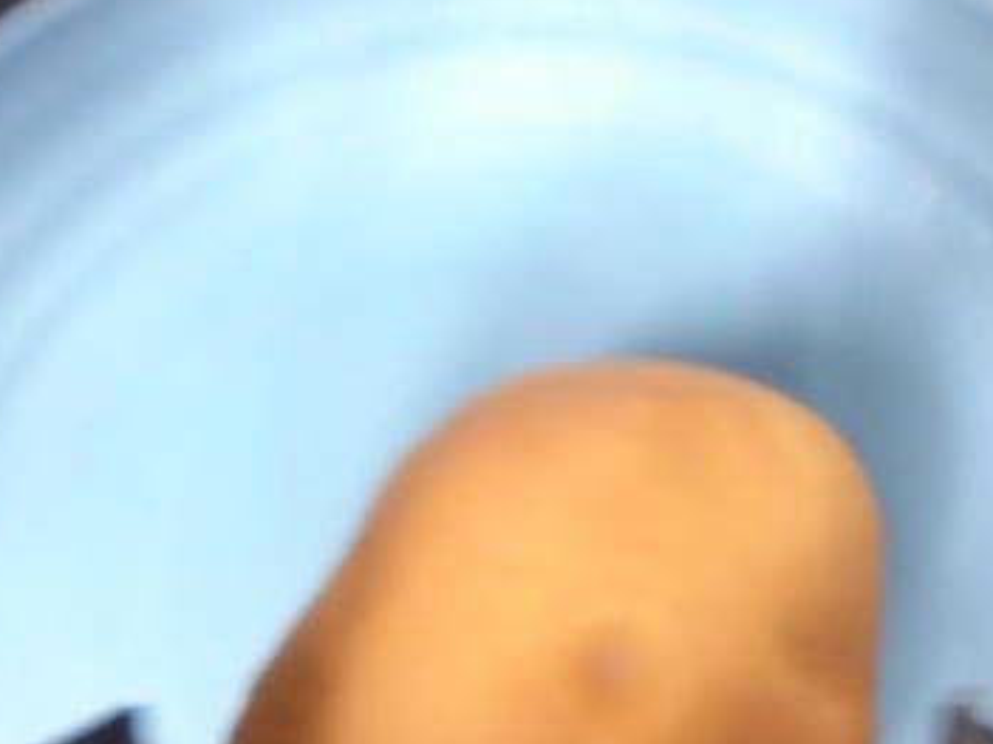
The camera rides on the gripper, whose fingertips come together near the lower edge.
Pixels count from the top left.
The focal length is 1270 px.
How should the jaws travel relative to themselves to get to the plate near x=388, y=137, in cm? Getting the fingertips onto the plate near x=388, y=137 requires moving 2.0 centimetres to the left, 5.6 centimetres up and 5.6 centimetres forward.
